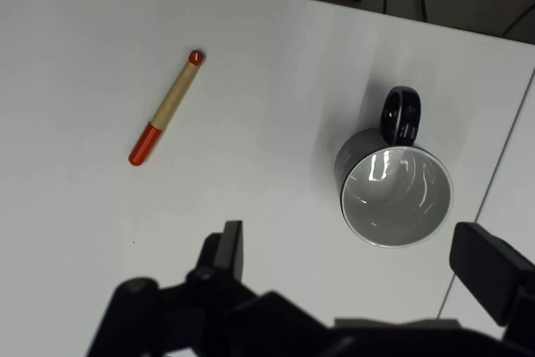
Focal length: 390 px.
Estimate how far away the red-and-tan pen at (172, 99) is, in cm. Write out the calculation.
Physical size ≈ 13.6 cm
Opposite edges: (133, 165), (202, 51)
Size in the image = sqrt((202 - 133)^2 + (165 - 51)^2) = 133 px
Depth = focal length * physical size / size in the image = 390 * 13.6 / 133 = 39.9 cm
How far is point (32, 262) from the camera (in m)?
0.46
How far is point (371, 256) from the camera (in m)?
0.42
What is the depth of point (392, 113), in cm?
33.0
